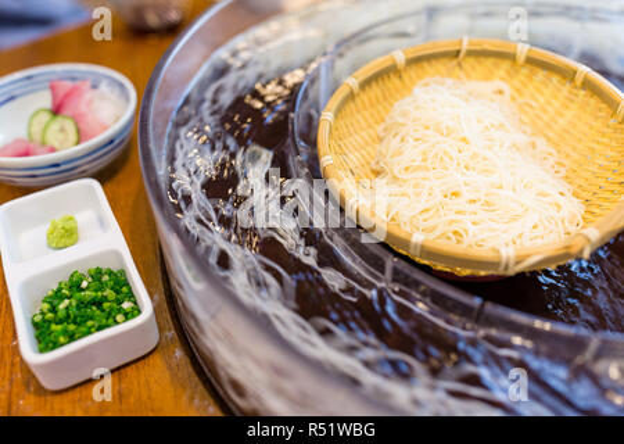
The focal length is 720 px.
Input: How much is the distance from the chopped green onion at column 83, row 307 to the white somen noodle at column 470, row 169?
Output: The estimated distance from the white somen noodle at column 470, row 169 to the chopped green onion at column 83, row 307 is 23.1 centimeters.
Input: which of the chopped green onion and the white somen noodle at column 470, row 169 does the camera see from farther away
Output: Between the chopped green onion and the white somen noodle at column 470, row 169, the object deeper in the scene is the white somen noodle.
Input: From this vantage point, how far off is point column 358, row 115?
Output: Seen from the camera, point column 358, row 115 lies at a depth of 46.7 centimeters.
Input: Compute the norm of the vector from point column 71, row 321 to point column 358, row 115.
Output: The distance from point column 71, row 321 to point column 358, row 115 is 21.8 centimeters.
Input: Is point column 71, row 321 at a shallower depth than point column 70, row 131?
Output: Yes.
